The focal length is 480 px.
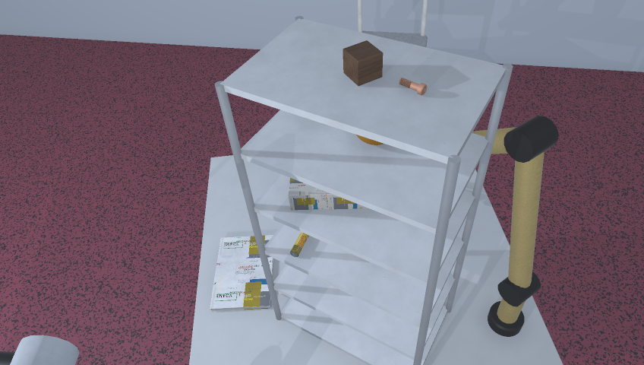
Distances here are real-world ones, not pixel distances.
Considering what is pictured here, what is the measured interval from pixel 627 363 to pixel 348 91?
1.933 meters

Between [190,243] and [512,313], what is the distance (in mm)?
1804

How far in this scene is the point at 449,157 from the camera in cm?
56.4

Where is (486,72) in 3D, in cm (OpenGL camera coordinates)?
(23.0, 15.4, -67.7)

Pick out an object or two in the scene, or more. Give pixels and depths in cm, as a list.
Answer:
- bolt [414, 86]: 64.8 cm
- block [362, 62]: 65.0 cm
- book [240, 276]: 126.1 cm
- battery [299, 244]: 96.9 cm

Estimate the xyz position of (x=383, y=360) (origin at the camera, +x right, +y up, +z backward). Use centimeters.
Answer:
(13.7, -39.9, -108.4)

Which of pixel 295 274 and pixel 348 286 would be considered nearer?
pixel 348 286

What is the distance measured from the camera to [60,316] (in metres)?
2.247

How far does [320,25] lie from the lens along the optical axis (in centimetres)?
80.1

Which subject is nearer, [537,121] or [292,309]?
[537,121]

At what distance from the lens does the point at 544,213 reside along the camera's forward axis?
2490 millimetres

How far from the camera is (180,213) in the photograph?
8.691ft

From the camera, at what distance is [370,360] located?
1087mm

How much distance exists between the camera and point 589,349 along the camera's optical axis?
6.511ft

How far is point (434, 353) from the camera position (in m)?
1.099

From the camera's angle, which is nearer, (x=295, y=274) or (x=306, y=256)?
(x=306, y=256)

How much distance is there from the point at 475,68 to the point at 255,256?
2.677 feet

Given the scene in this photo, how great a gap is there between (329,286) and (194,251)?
154.6 centimetres
